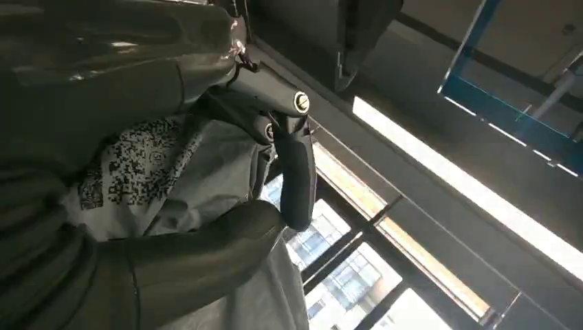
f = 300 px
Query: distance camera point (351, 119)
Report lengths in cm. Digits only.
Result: 220.5
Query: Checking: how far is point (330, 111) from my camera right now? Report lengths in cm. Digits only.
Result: 226.4
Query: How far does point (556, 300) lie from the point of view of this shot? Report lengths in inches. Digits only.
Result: 58.5
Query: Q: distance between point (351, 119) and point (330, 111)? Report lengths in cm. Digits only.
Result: 17.9
